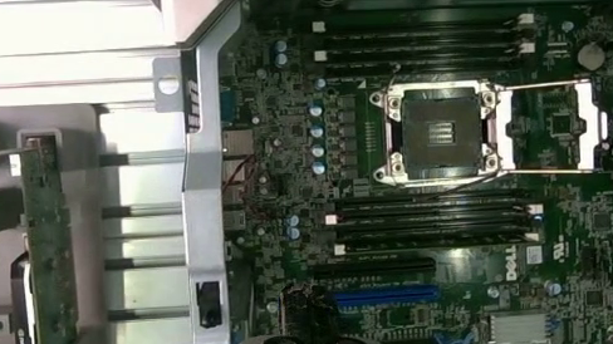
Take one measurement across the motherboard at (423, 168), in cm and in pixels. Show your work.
True size ≈ 24.2 cm
Edge pixels: (423, 10), (423, 339)
Apparent size = 339 - 10 = 329 px
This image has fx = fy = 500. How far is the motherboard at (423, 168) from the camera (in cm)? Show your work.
Depth = focal length * true size / apparent size = 500 * 24.2 / 329 = 36.8 cm
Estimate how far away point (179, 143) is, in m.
0.38
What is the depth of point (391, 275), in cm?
36.3
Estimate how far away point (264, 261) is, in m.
0.36
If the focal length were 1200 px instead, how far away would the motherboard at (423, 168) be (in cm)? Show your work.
Depth = focal length * true size / apparent size = 1200 * 24.2 / 329 = 88.3 cm
